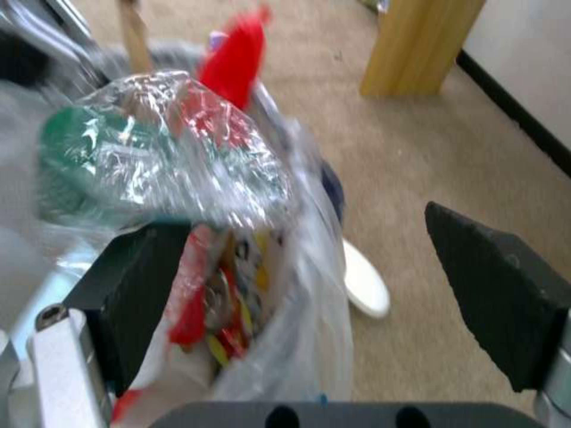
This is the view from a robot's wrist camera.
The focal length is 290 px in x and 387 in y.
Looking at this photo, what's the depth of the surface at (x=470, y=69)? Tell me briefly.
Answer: Depth: 126.2 centimetres.
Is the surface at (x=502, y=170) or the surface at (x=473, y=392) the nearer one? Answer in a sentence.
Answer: The surface at (x=473, y=392) is closer.
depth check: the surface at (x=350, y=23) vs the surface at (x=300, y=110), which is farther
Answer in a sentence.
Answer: The surface at (x=350, y=23) is the farther one.
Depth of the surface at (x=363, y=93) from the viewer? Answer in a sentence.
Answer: It's 96.9 centimetres away.
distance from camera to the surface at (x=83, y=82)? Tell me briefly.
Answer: 19.2 centimetres, roughly.
